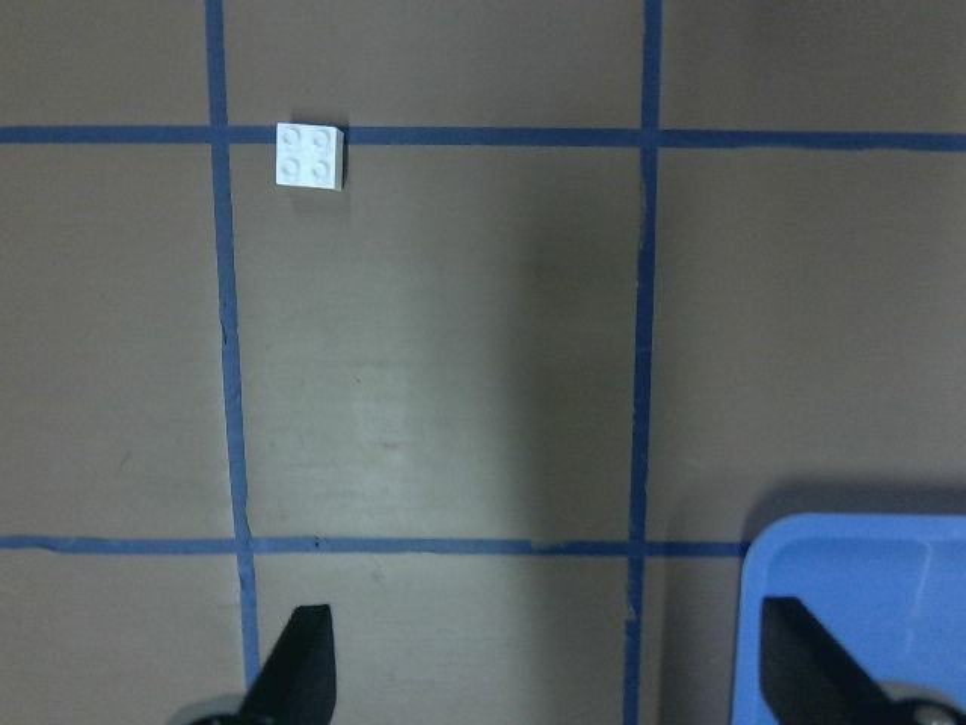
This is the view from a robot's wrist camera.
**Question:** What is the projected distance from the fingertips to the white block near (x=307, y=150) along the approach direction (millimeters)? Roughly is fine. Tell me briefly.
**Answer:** Still 233 millimetres.

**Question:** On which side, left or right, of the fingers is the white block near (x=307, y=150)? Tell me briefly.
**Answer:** Pretty sure it's left.

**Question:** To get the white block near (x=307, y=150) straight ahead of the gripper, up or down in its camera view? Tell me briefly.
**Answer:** Go up to aim at the white block near (x=307, y=150).

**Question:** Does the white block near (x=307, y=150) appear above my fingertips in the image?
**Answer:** Yes.

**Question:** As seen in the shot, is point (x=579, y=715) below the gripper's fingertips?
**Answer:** Yes.

